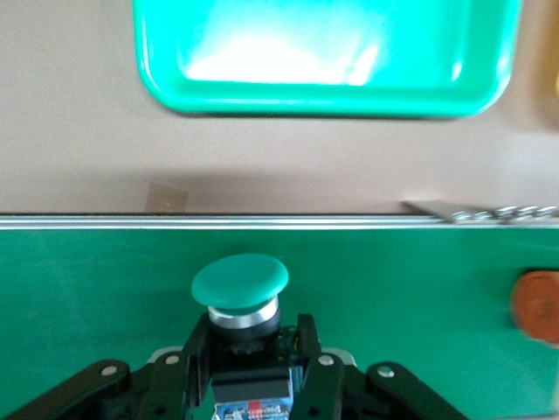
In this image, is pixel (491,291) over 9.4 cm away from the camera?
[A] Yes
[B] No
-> A
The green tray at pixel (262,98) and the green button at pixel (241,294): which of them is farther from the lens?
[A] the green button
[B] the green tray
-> B
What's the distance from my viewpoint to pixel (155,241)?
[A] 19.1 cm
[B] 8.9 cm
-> A
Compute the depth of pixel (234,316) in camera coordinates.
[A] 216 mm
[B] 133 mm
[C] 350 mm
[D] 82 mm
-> B
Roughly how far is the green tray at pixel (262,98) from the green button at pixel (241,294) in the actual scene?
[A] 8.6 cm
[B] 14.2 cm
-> B
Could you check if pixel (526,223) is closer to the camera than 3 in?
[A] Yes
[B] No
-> B
